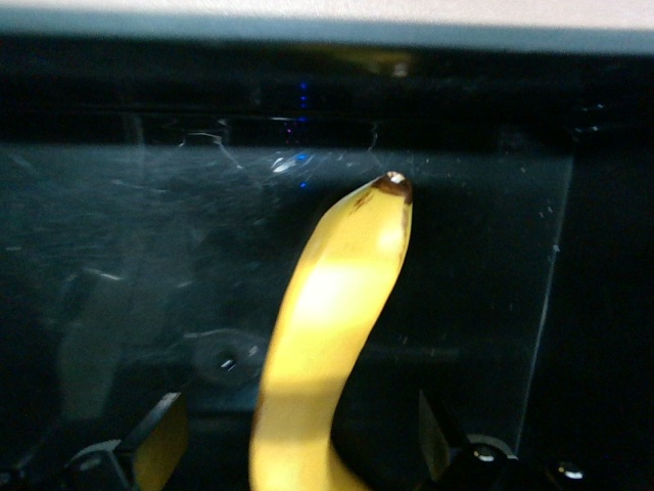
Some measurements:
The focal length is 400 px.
Gripper-to-banana at [337, 307] alignment offset, please. (Unit: cm)
=> right: 1.3 cm, up: 4.3 cm
What is the depth value of the banana at [337, 307]? (Unit: cm)
=> about 14.2 cm
